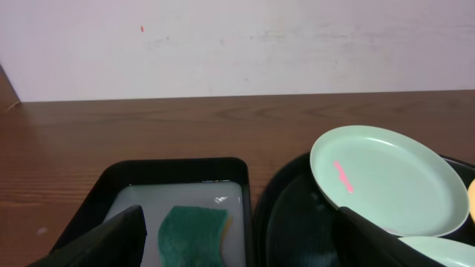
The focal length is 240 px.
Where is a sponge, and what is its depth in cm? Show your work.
Pixel: (194, 233)
Opposite edges: (158, 236), (221, 236)
Span in the image = 221 - 158 = 63 px
Physical span ≈ 6.3 cm
Distance = focal length · physical span / span in the image = 240 · 6.3 / 63 = 24.0 cm
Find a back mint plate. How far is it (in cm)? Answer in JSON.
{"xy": [390, 178], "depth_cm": 32.3}
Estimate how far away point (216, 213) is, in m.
0.26
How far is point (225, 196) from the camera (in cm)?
31.6
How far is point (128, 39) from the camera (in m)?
0.52
